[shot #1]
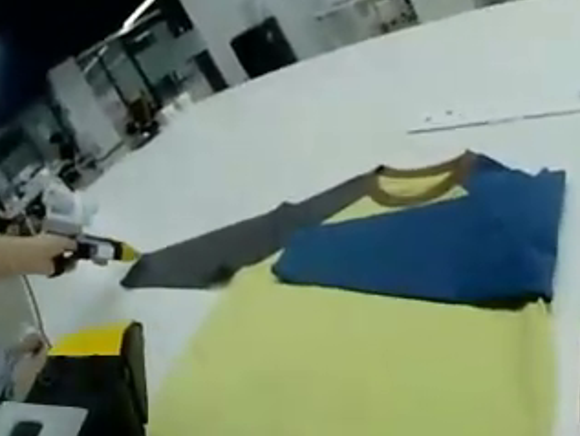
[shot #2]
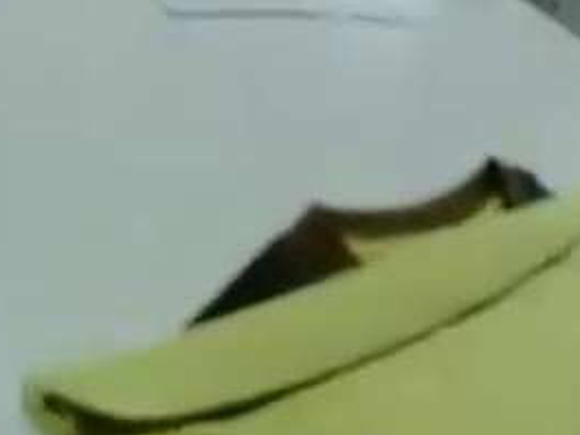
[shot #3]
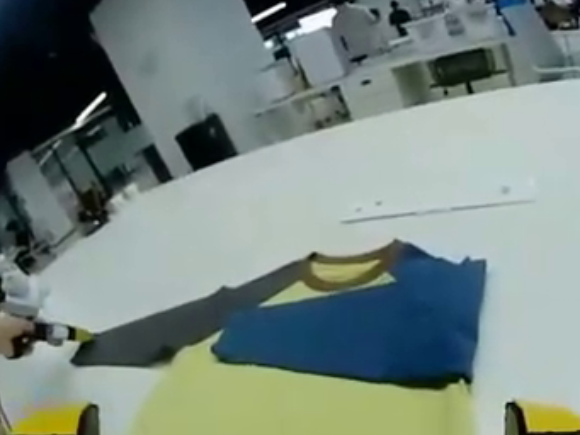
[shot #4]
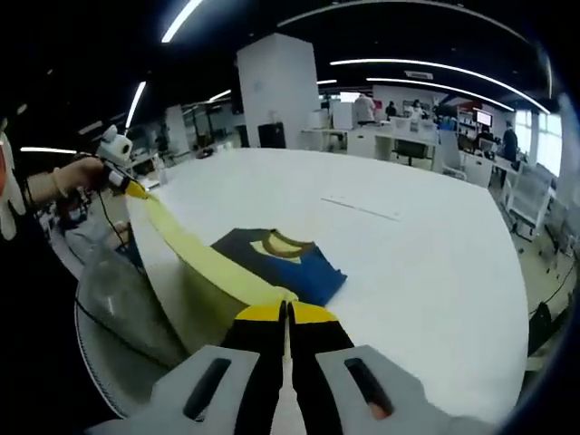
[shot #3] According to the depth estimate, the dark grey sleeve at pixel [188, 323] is 50 cm from the camera.
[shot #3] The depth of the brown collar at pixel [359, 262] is 44 cm.
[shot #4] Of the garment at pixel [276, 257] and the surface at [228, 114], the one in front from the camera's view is the garment at pixel [276, 257].
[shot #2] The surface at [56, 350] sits 13 cm from the camera.
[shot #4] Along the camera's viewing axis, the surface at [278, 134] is 283 cm out.
